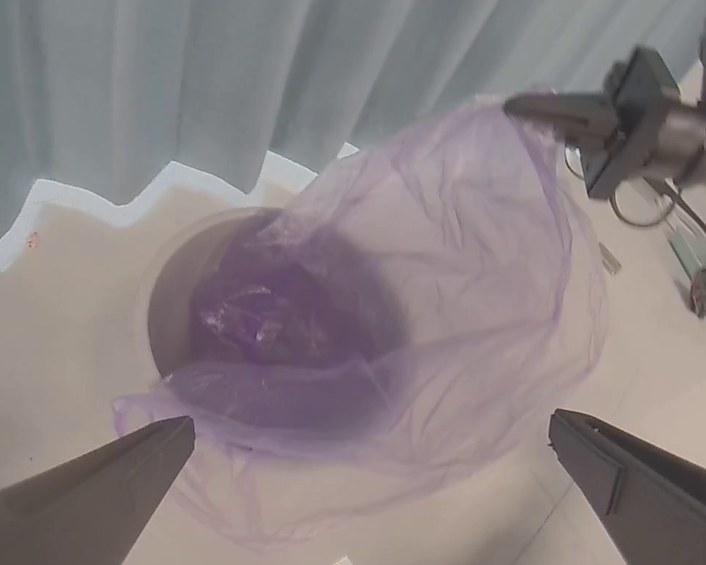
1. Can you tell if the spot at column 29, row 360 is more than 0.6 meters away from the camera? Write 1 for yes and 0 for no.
0
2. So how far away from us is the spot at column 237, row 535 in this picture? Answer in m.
About 0.385 meters from the camera.
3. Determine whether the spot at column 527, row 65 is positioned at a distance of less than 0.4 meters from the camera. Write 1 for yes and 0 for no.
0
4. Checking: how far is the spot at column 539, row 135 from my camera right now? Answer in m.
It's 0.218 meters away.
